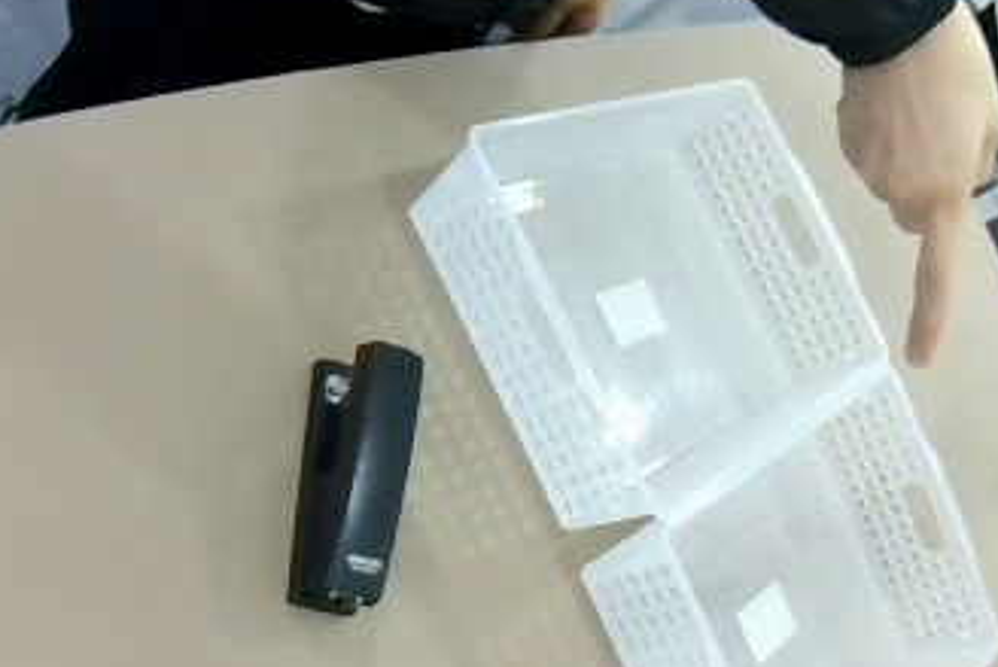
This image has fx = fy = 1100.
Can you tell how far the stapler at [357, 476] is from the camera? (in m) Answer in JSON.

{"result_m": 0.461}

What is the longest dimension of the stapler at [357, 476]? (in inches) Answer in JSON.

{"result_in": 4.6}

